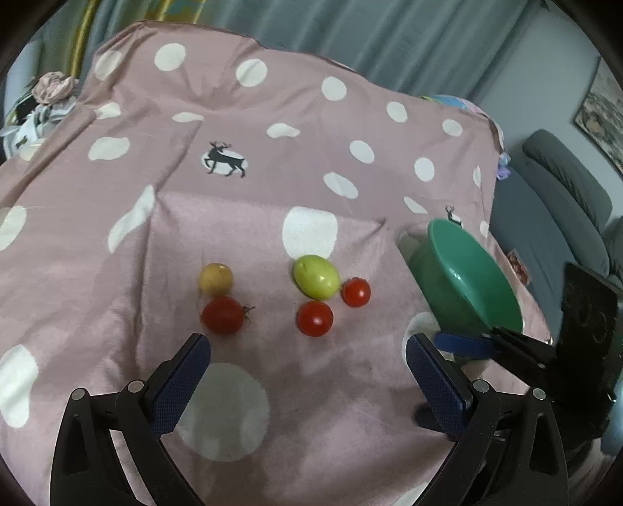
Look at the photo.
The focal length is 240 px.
- which is deeper the surface at <354, 391> or the pink dotted cloth at <117, 312>
= surface at <354, 391>
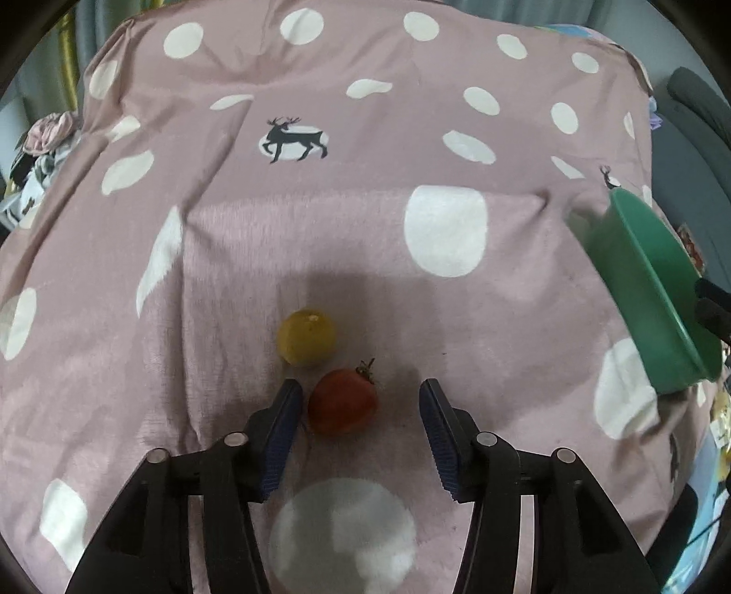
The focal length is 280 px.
- which is deeper the surface at <317, 543> or the pink spotted cloth at <319, 219>
= pink spotted cloth at <319, 219>
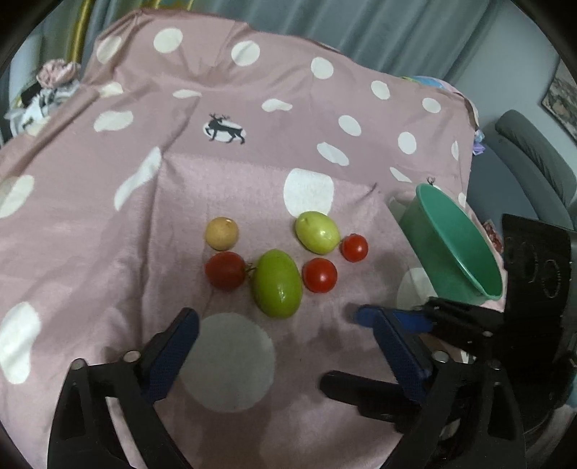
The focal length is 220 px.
- which is deeper the pink cloth at <108, 223> or the surface at <364, 248>
= surface at <364, 248>
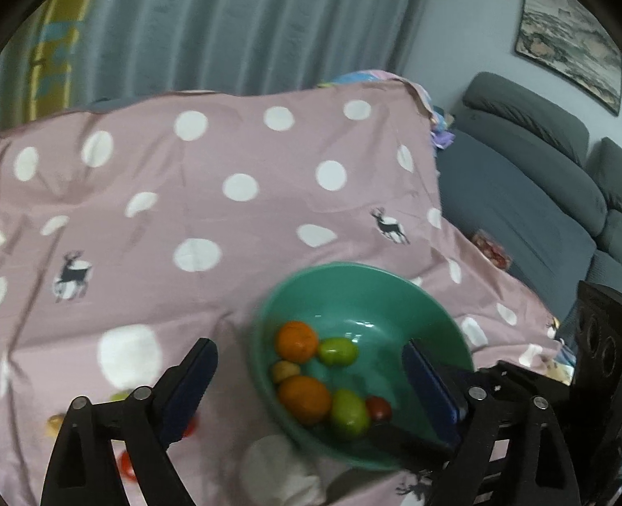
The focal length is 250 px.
- which is deeper the bowl at <354, 285> or the small red packet at <491, 249>
= small red packet
